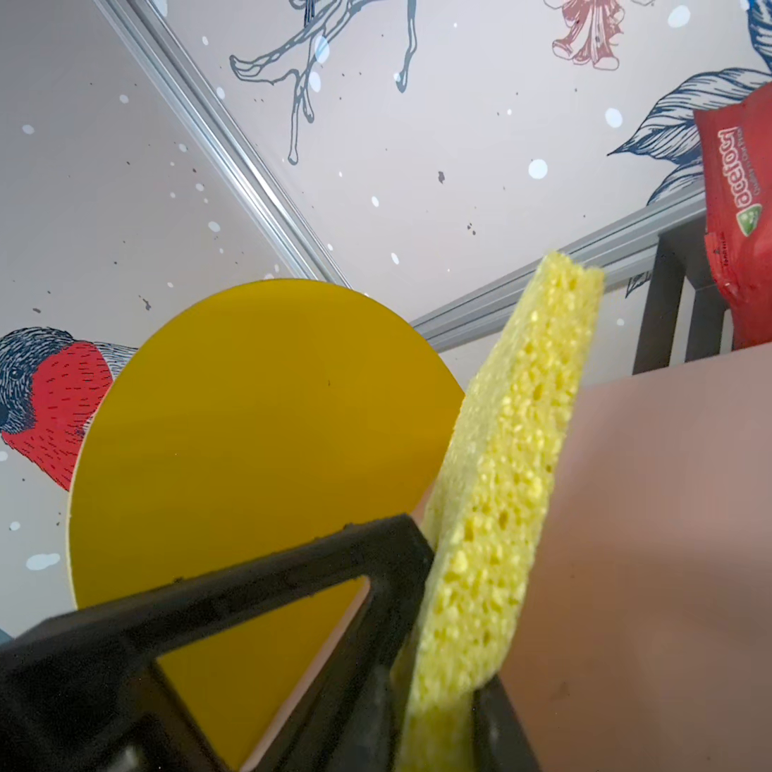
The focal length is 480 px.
Operator: Along the approach direction, how far must the gripper still advance to reach the yellow sponge at [493, 486]? [cm]
Robot: About 1.8cm.
Operator: Camera view: the yellow sponge at [493, 486] left or right of the gripper?
Robot: Right, no doubt.
Operator: In the wrist cam, what up/down offset separates the end effector's pointing axis from the yellow sponge at [493, 486]? [cm]
Robot: 3.3cm up in the wrist view.
